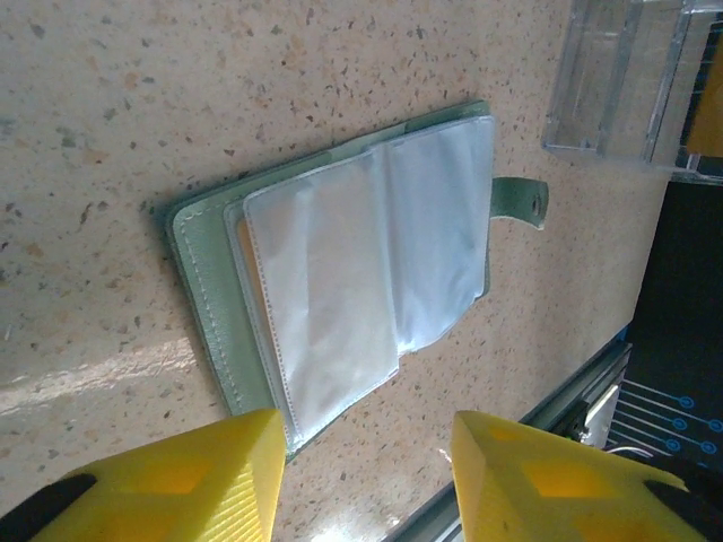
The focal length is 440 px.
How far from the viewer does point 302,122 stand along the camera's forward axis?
5.48 inches

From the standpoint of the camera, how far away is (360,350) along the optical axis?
169mm

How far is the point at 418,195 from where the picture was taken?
0.172m

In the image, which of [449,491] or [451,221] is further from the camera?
[449,491]

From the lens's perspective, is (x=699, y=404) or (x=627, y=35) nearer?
(x=627, y=35)

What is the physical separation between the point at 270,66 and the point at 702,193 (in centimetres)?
68.0

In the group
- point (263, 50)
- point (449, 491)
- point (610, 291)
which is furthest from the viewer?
point (610, 291)

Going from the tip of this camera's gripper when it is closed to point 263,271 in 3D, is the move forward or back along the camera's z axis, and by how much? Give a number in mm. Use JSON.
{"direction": "forward", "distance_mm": 37}

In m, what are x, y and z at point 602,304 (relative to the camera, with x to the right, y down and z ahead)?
(0.269, 0.038, 0.488)

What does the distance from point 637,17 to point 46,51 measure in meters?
0.314

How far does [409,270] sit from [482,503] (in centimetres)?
11.3

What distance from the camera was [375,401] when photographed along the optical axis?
8.16 inches

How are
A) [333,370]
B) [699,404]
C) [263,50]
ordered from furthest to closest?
[699,404], [333,370], [263,50]

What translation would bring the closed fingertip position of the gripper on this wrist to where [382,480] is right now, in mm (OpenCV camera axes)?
(10, 76, 137)

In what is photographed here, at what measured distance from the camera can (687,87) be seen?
10.38 inches

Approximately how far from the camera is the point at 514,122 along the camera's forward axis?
239mm

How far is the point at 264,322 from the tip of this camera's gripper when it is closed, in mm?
56

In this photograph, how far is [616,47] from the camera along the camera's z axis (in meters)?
0.298

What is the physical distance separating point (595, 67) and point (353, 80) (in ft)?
0.780

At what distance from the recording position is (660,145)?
0.897 ft

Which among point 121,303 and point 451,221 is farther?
point 451,221

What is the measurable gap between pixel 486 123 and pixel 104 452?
0.611ft

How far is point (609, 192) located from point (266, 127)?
0.374 m

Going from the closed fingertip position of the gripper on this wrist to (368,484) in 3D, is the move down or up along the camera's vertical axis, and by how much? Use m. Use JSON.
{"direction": "down", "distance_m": 0.074}

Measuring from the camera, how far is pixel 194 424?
0.451 ft

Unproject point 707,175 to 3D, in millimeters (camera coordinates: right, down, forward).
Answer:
(213, -58, 267)

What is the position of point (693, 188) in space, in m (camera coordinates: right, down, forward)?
(0.458, -0.114, 0.600)
